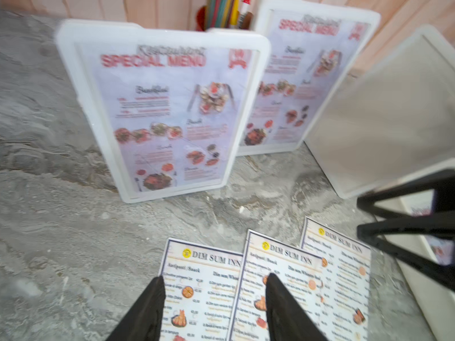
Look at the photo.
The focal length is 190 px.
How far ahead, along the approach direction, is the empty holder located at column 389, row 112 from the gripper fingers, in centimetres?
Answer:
24.4 cm.
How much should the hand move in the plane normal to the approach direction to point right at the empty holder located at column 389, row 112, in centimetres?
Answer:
27.3 cm to the right, 3.4 cm up.
